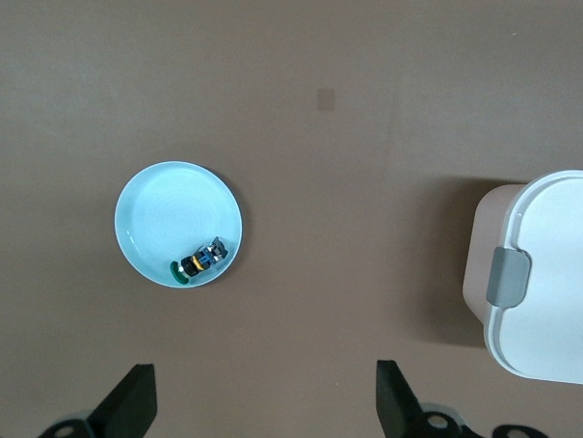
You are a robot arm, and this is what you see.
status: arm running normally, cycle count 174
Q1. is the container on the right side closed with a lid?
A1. yes, it is

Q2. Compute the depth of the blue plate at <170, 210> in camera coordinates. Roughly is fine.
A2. 0.55 metres

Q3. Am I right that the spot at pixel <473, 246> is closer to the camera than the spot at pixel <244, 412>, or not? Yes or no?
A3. yes

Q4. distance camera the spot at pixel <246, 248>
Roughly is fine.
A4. 0.55 metres

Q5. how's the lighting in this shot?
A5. it's fairly even, with soft shadows next to the objects.

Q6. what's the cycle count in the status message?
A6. 174 cycles

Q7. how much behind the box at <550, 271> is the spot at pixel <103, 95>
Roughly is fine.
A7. 0.14 metres

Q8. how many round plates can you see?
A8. there is one round plate.

